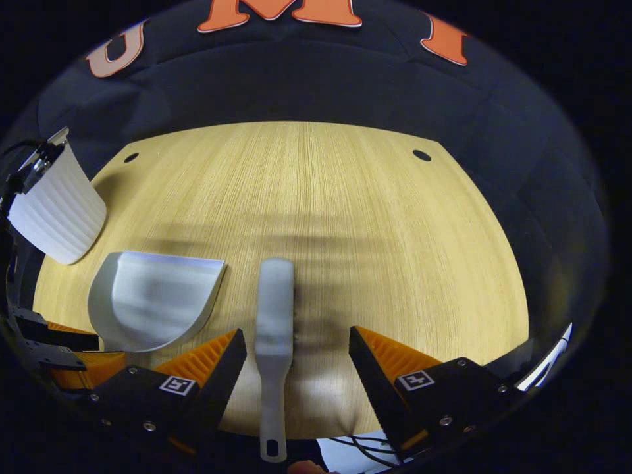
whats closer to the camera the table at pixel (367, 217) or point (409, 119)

table at pixel (367, 217)

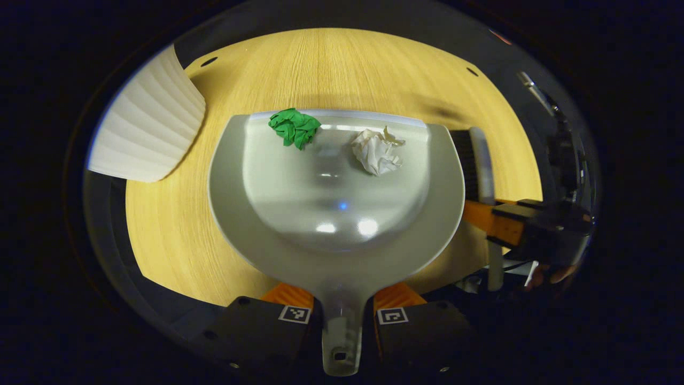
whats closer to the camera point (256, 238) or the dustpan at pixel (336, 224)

point (256, 238)

